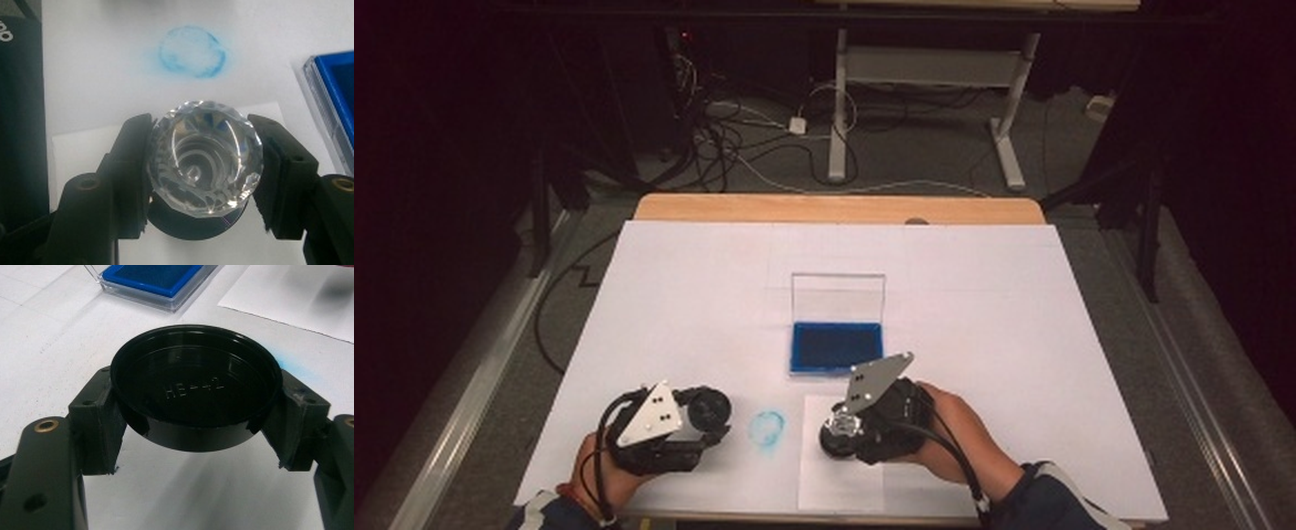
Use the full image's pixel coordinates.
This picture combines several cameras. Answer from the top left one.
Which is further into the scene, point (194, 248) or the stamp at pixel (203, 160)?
point (194, 248)
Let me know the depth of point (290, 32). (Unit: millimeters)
around 218 mm
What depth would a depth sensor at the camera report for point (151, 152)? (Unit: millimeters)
around 87 mm
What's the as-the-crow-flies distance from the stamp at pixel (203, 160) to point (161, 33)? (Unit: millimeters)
around 151 mm
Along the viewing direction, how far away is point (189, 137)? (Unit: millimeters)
around 90 mm
